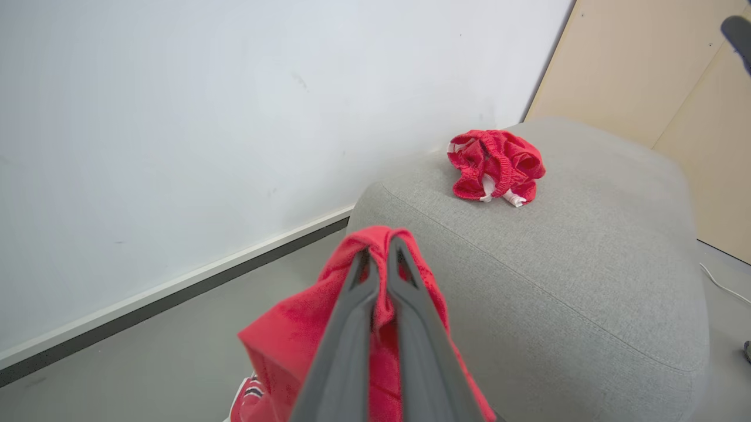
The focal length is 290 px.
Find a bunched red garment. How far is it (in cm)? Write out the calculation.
Position in the image: (496, 165)
Edges: (449, 160), (545, 173)
Size in the image = √((545 - 449)² + (173 - 160)²) = 97 px
Actual size ≈ 14.6 cm
Depth = focal length · actual size / size in the image = 290 · 14.6 / 97 = 43.6 cm
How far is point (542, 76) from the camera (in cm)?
140.0
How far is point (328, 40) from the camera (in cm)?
54.5
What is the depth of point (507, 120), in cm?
142.4
